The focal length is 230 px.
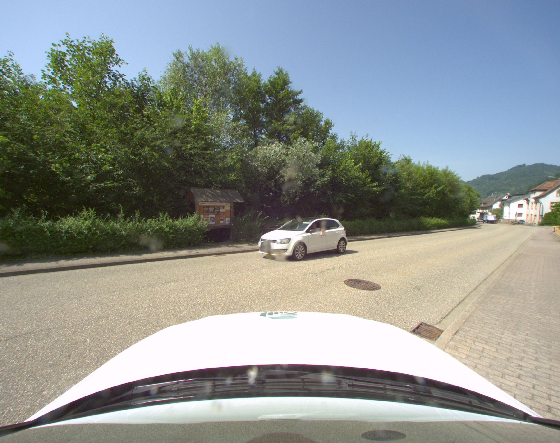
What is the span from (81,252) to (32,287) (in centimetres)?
349

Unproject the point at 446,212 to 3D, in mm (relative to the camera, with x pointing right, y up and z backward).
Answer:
(34430, 1856, -48406)

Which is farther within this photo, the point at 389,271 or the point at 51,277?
the point at 389,271

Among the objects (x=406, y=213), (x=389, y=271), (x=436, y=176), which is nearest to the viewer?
(x=389, y=271)

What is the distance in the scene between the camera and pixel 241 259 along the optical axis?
25.2 feet

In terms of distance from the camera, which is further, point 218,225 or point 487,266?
point 218,225

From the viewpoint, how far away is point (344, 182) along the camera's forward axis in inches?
703

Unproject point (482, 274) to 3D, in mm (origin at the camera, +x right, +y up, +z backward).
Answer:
(5897, -1535, -6823)

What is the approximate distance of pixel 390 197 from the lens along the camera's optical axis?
22.9 m

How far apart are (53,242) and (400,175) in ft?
98.1

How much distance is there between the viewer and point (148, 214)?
10.4 m

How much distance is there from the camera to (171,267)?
255 inches

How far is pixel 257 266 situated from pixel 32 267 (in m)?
5.65

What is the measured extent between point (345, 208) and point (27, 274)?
1967 centimetres

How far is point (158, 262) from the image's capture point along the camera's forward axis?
7014 mm

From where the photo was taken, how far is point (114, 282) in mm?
4756

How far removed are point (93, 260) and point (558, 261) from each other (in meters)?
15.8

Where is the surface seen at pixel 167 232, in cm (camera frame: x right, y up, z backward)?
(-438, -44, -885)

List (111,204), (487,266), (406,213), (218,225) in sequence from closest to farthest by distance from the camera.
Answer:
1. (487,266)
2. (111,204)
3. (218,225)
4. (406,213)

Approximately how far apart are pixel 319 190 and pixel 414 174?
89.7 feet

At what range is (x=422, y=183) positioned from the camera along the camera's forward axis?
116ft

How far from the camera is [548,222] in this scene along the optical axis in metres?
54.6

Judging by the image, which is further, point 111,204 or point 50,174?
point 111,204
